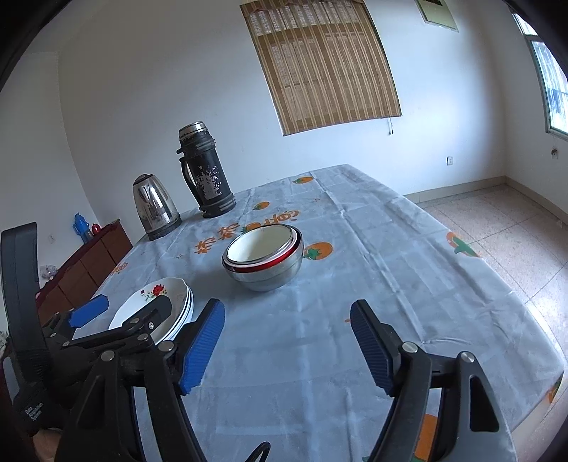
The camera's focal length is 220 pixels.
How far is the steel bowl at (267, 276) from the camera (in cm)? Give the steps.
True size ~ 10.4 cm
Edges: (237, 280), (303, 247)
Apparent size = sqrt((303 - 237)**2 + (280 - 247)**2) = 74 px
Depth = focal length * true size / apparent size = 220 * 10.4 / 74 = 30.9 cm
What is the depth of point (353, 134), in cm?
175.8
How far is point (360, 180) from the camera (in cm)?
64.3
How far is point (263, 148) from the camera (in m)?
1.815
